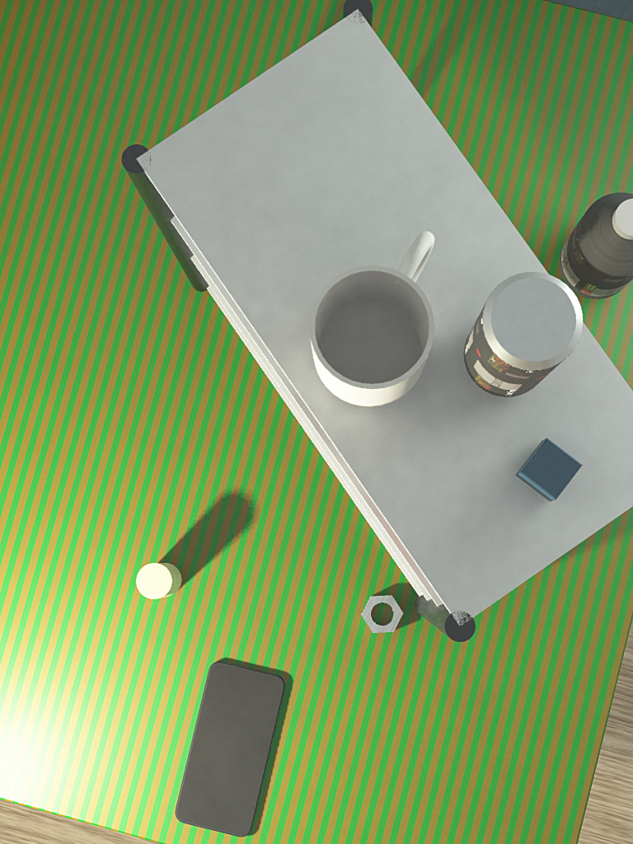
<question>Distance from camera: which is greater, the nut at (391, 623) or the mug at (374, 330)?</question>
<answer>The nut is more distant.</answer>
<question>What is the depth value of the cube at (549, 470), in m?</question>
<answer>That's 0.85 meters.</answer>
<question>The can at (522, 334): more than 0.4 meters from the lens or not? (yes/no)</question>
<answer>yes</answer>
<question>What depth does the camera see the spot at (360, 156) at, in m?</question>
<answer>Roughly 0.90 meters from the viewpoint.</answer>
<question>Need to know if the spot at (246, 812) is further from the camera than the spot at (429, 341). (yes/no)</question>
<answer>yes</answer>
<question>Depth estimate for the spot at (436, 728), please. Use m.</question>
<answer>1.25 meters, roughly.</answer>
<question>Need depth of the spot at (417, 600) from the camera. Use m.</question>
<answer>Roughly 1.24 meters from the viewpoint.</answer>
